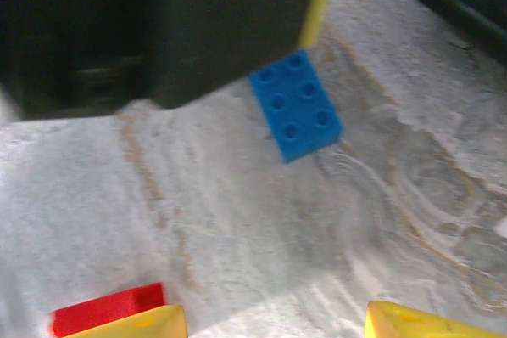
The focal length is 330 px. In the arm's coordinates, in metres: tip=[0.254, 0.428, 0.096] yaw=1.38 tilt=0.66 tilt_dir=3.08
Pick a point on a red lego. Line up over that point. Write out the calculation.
Red lego: at (76, 318)
Spot straight below the gripper: (291, 295)
Offset right in the image ≈ -0.093 m
Offset up in the image ≈ -0.006 m
Image right, in the arm's axes = (cos(yaw), sin(yaw)) = (cos(1.38), sin(1.38)) = (0.190, 0.982)
Image up, in the arm's axes = (-sin(yaw), cos(yaw)) = (-0.982, 0.190)
Move = offset right × image right + offset up × image up = -0.093 × (0.190, 0.982) + (-0.006) × (-0.982, 0.190) = (-0.012, -0.092) m
Target = tip + move = (0.254, 0.428) + (-0.012, -0.092) = (0.242, 0.336) m
Distance to move = √((-0.012)² + (-0.092)²) = 0.093 m
Lined up before the move (within 0.02 m)? 0.093 ≥ 0.02, so no
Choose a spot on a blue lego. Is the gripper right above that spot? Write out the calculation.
Blue lego: at (298, 110)
Spot straight below the gripper: (291, 295)
Offset right in the image ≈ 0.009 m
Offset up in the image ≈ 0.087 m
Image right, in the arm's axes = (cos(yaw), sin(yaw)) = (cos(1.38), sin(1.38)) = (0.190, 0.982)
Image up, in the arm's axes = (-sin(yaw), cos(yaw)) = (-0.982, 0.190)
Move = offset right × image right + offset up × image up = 0.009 × (0.190, 0.982) + 0.087 × (-0.982, 0.190) = (-0.084, 0.025) m
Target = tip + move = (0.254, 0.428) + (-0.084, 0.025) = (0.170, 0.453) m
Distance to move = √((-0.084)² + 0.025²) = 0.088 m
Lined up (within 0.02 m)? 0.088 ≥ 0.02, so no
